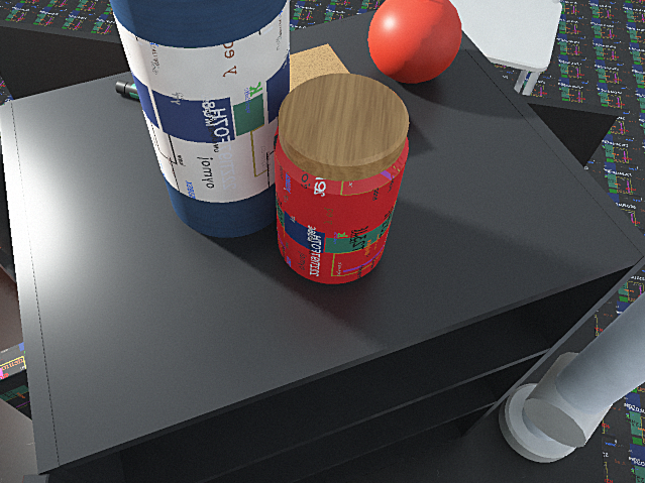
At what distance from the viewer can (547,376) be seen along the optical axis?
0.697 m

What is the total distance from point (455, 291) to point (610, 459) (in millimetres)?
1642

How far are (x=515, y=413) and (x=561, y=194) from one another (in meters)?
0.457

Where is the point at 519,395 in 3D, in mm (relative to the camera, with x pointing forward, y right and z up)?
(783, 269, -212)

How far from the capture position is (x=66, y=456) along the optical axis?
0.292m

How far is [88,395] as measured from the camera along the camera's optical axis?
310 mm

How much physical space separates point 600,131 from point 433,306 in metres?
0.826

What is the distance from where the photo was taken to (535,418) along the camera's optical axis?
0.701 meters

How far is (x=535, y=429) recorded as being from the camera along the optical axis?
0.742 meters

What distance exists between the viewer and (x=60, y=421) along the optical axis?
30.1 centimetres

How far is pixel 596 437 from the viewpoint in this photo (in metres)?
0.793

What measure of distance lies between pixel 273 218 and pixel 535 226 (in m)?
0.180

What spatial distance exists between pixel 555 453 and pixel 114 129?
26.45 inches

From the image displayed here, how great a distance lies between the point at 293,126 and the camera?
27.3 cm

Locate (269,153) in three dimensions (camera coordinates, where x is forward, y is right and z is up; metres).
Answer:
(0.326, -0.032, 0.052)

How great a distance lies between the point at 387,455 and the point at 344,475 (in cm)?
6.4

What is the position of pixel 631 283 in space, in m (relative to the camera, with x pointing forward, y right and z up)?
(2.024, 1.074, -0.148)

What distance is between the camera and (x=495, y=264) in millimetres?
373
